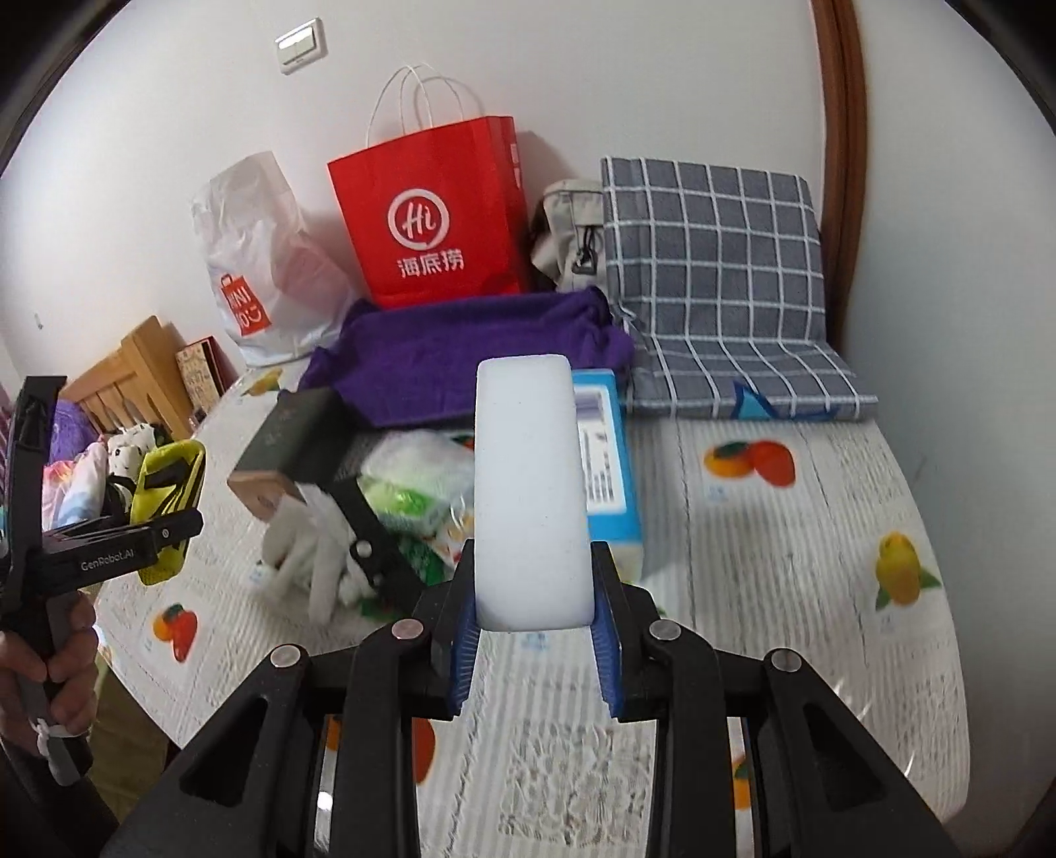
If the goal is to get the grey checked cushion at pixel [713, 254] farther from the photo's vertical midline, should I tap its left or right side?
Left.
If each half of the frame held a separate inventory, which half's inventory, left or right, would contain the grey checked cushion at pixel [713, 254]?
Right.
